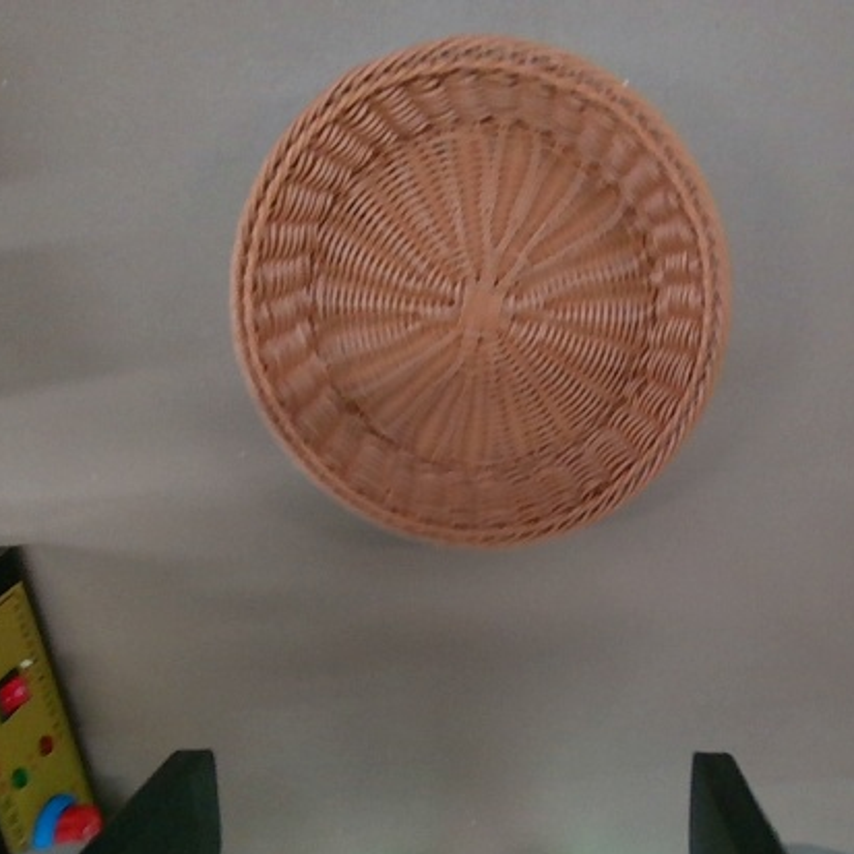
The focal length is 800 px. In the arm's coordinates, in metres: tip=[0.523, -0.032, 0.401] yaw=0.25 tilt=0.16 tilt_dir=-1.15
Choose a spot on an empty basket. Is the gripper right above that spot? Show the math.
Empty basket: at (480, 317)
Going straight down, the gripper lands at: (482, 402)
Offset right in the picture ≈ 0.001 m
Offset up in the picture ≈ 0.056 m
Picture right, in the arm's axes = (cos(yaw), sin(yaw)) = (cos(0.25), sin(0.25)) = (0.969, 0.247)
Picture up, in the arm's axes = (-sin(yaw), cos(yaw)) = (-0.247, 0.969)
Move = offset right · picture right + offset up · picture up = 0.001 · (0.969, 0.247) + 0.056 · (-0.247, 0.969) = (-0.013, 0.055) m
New position = tip + move = (0.523, -0.032) + (-0.013, 0.055) = (0.510, 0.023) m
Length of the move = √((-0.013)² + 0.055²) = 0.057 m
Lined up (within 0.02 m)? 0.057 ≥ 0.02, so no
